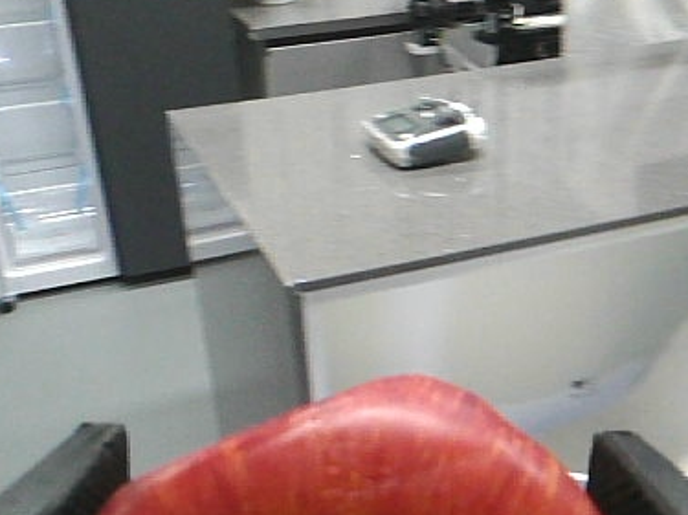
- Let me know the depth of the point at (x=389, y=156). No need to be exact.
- Estimated at 132 cm.
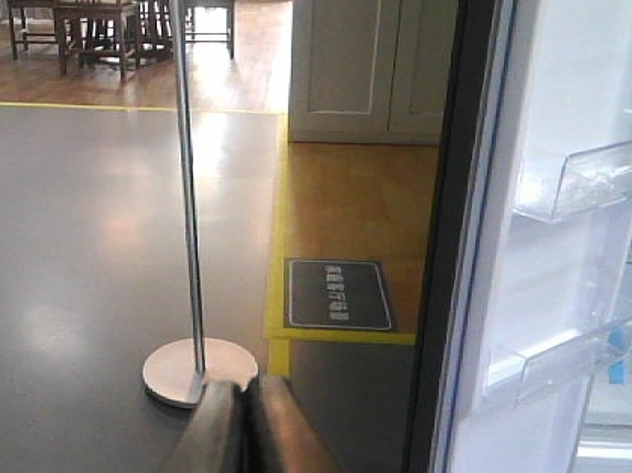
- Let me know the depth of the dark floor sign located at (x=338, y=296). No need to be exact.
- Estimated at 218 cm.
